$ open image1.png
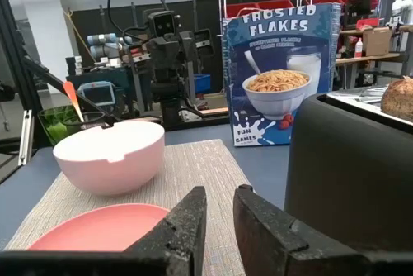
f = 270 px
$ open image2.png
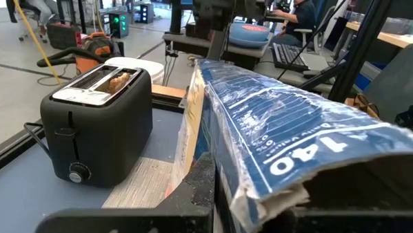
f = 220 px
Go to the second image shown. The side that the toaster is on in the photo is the left.
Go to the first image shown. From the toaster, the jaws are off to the left as seen in the photo.
